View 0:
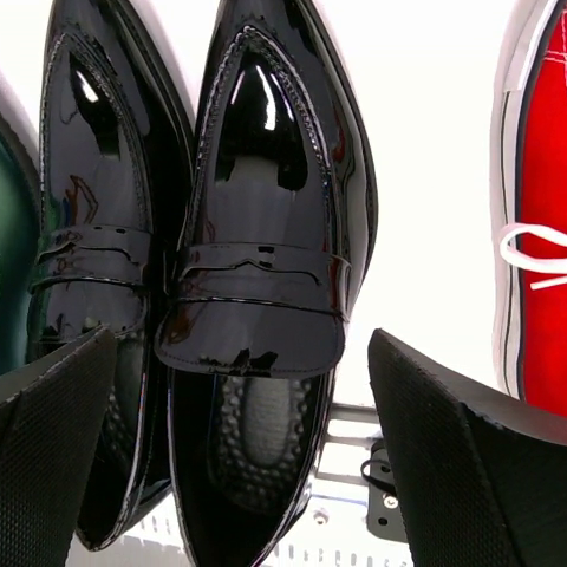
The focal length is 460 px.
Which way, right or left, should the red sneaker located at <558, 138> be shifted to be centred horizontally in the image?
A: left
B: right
A
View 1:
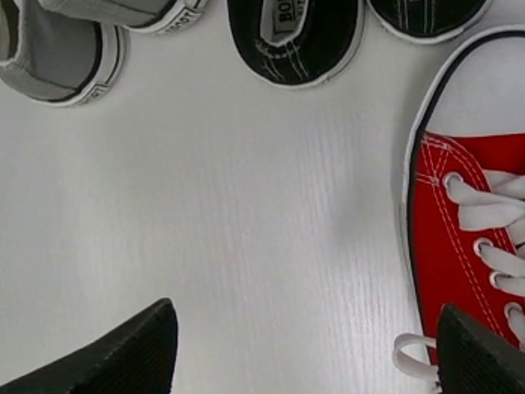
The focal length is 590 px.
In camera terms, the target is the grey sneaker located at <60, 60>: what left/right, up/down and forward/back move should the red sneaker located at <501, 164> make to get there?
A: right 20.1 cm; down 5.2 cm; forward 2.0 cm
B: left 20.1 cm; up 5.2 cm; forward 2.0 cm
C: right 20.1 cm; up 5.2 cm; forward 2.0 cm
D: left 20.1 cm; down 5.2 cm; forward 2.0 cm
B
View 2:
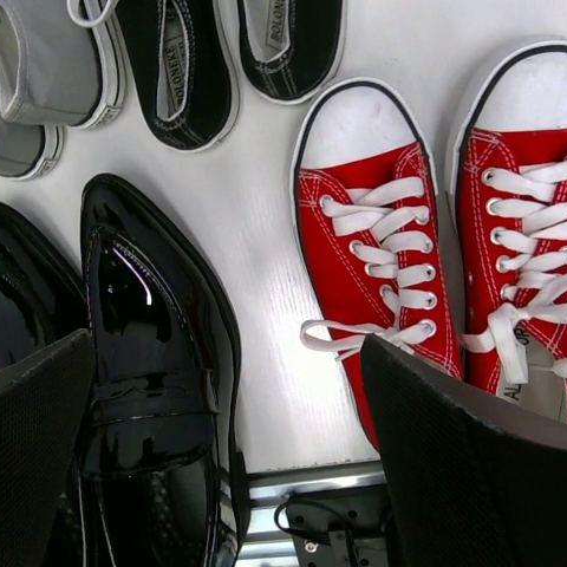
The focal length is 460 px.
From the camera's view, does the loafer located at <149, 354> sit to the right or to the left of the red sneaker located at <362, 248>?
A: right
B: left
B
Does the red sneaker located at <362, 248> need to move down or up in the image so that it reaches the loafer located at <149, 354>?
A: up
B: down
B
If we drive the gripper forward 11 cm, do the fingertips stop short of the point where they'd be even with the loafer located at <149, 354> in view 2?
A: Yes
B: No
B
